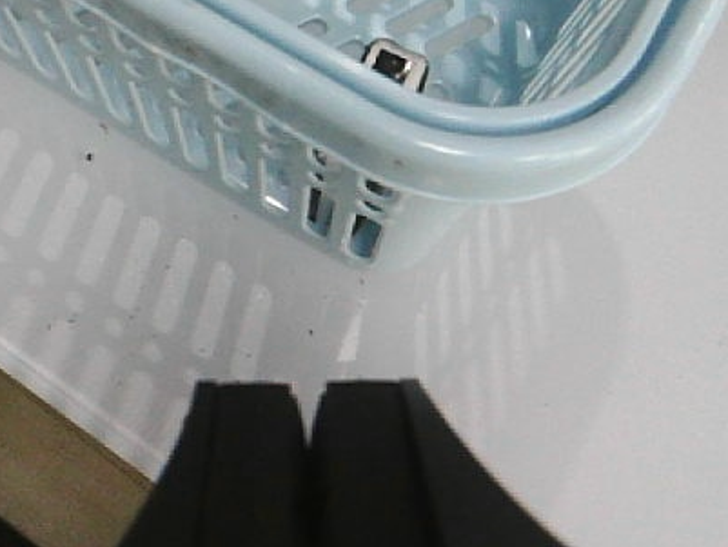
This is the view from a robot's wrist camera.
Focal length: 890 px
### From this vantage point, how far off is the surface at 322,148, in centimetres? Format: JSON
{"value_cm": 21.6}

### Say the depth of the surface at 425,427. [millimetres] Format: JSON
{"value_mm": 102}

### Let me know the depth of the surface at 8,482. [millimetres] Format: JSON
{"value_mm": 1095}

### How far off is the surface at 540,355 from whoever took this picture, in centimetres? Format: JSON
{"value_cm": 39.0}

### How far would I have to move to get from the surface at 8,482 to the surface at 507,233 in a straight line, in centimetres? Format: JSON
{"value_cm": 89.5}

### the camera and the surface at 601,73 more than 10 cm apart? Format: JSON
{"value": true}

